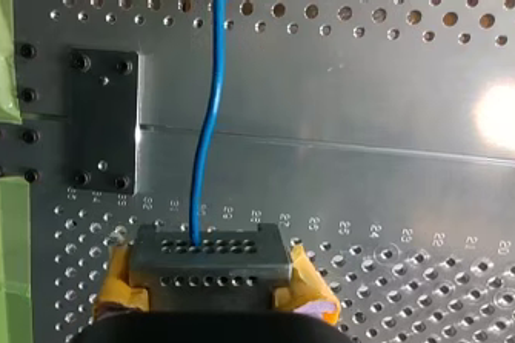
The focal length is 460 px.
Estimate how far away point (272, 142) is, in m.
0.311
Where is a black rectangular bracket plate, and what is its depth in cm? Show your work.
Pixel: (102, 73)
Endpoints: (103, 51), (103, 191)
Span in the image = 191 − 51 = 140 px
True span ≈ 9.7 cm
Distance = focal length × true span / span in the image = 460 × 9.7 / 140 = 31.9 cm
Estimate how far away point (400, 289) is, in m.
0.320
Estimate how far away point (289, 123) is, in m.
0.306
